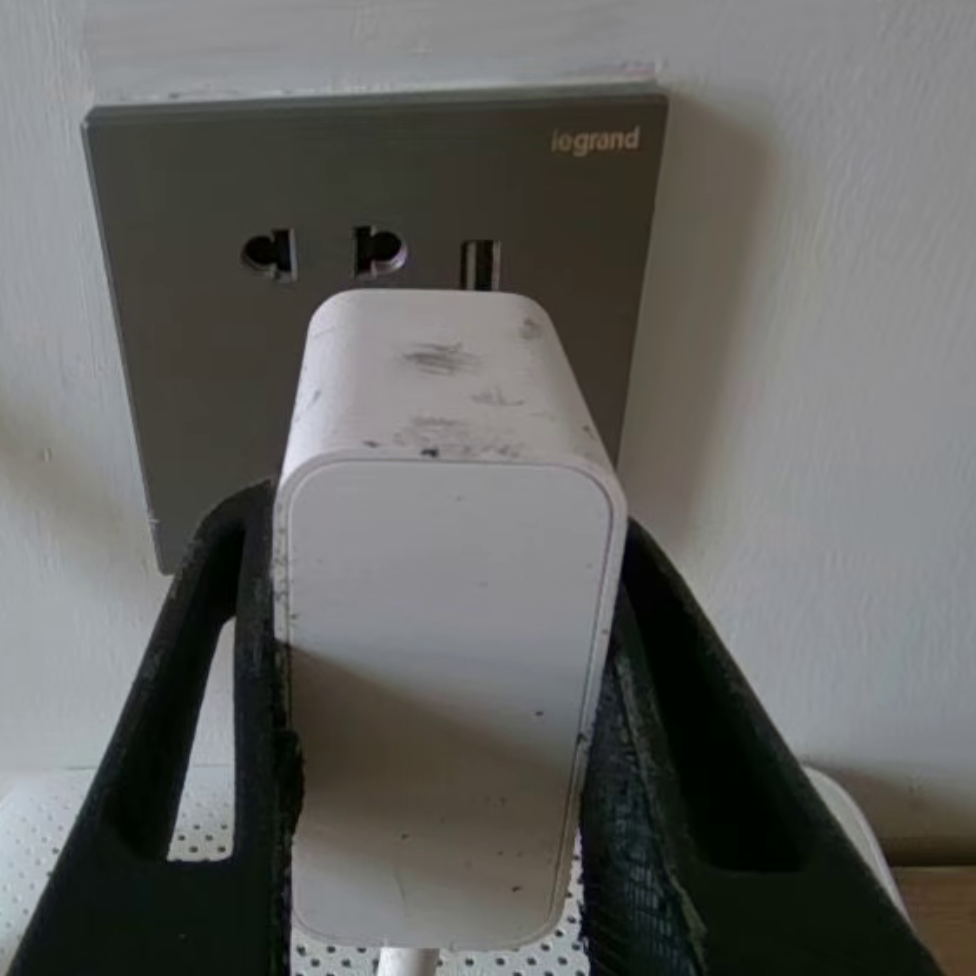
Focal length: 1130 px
Thinking about the dark grey wall socket, would the white adapter need to go farther away from the camera or closer to the camera to end up in the same spot?
farther

The white adapter is where the dark grey wall socket has to end up. Which way does it move, left or right?
right

Assess: is the white adapter too wide for a finger spread of 50 mm? (yes/no)
No

To place the dark grey wall socket at the white adapter, would a person move it down or up in the picture?
down

